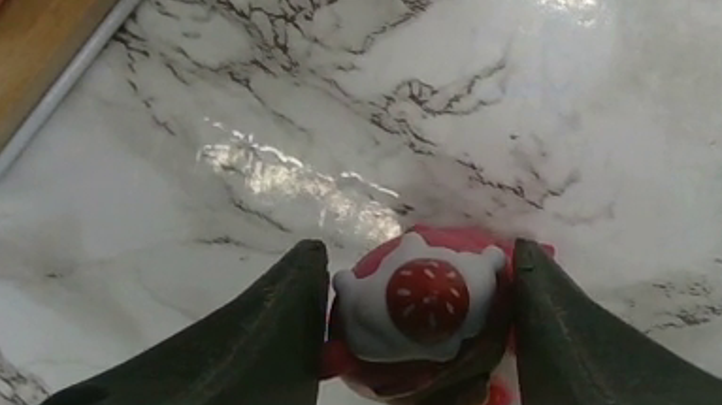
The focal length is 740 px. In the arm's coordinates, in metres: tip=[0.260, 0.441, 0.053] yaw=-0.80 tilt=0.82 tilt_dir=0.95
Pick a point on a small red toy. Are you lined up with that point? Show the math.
Small red toy: at (421, 341)
Spot straight below the gripper: (419, 259)
Error right in the picture ≈ 0.006 m
Error up in the picture ≈ -0.010 m
Picture right, in the arm's axes = (cos(yaw), sin(yaw)) = (cos(-0.80), sin(-0.80)) = (0.697, -0.717)
Picture up, in the arm's axes = (-sin(yaw), cos(yaw)) = (0.717, 0.697)
Move = error right × picture right + error up × picture up = 0.006 × (0.697, -0.717) + (-0.010) × (0.717, 0.697) = (-0.003, -0.011) m
Target = tip + move = (0.260, 0.441) + (-0.003, -0.011) = (0.257, 0.430) m
Distance to move = √((-0.003)² + (-0.011)²) = 0.011 m
Lined up (within 0.02 m)? 0.011 < 0.02, so yes
